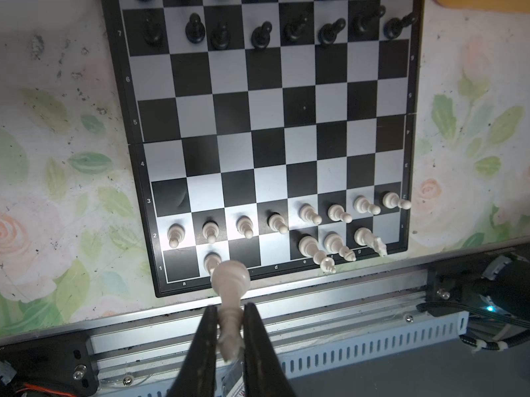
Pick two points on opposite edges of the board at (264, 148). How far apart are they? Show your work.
True size ~ 27.9 cm
Edges: (129, 148), (412, 148)
Size in the image = 412 - 129 = 283 px
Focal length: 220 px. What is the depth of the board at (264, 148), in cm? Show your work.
Distance = focal length * true size / size in the image = 220 * 27.9 / 283 = 21.7 cm
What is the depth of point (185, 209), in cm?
21.0
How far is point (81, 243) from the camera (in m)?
0.219
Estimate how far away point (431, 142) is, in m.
0.252
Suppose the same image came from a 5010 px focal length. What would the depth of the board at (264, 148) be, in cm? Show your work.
Distance = focal length * true size / size in the image = 5010 * 27.9 / 283 = 493.9 cm
